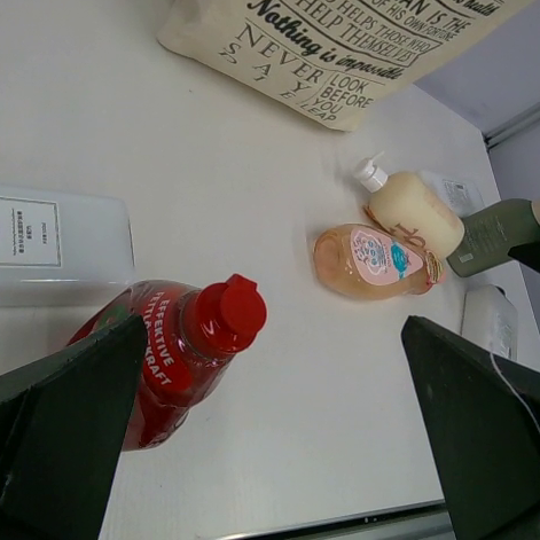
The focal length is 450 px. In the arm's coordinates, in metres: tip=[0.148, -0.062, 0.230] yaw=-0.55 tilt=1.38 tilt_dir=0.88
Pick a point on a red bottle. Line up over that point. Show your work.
Red bottle: at (197, 328)
Spot straight below the gripper: (233, 346)
Gap right in the image ≈ -0.012 m
Gap up in the image ≈ 0.007 m
Image right, in the arm's axes = (cos(yaw), sin(yaw)) = (cos(-0.55), sin(-0.55)) = (0.853, -0.523)
Image up, in the arm's axes = (-sin(yaw), cos(yaw)) = (0.523, 0.853)
Move = gap right × image right + gap up × image up = -0.012 × (0.853, -0.523) + 0.007 × (0.523, 0.853) = (-0.007, 0.012) m
New position = tip + move = (0.148, -0.062) + (-0.007, 0.012) = (0.141, -0.050) m
Length of the move = √((-0.007)² + 0.012²) = 0.014 m
Lined up to begin with (within 0.02 m)? 0.014 < 0.02, so yes
